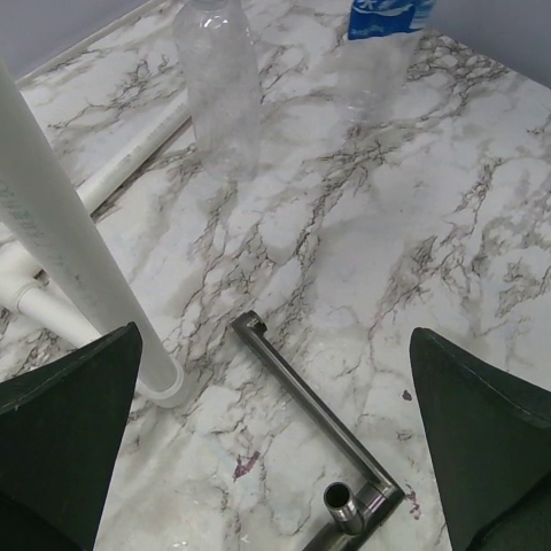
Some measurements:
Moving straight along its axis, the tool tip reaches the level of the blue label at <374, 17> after 34.0 centimetres.
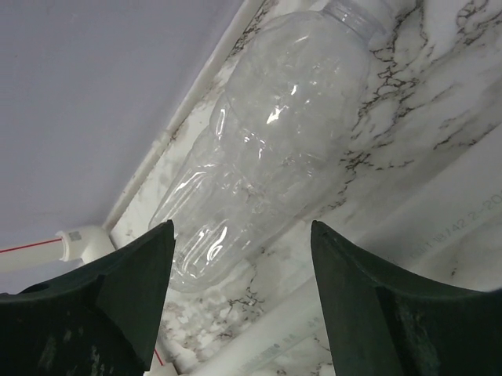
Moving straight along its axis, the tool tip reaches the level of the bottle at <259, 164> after 6.8 centimetres.
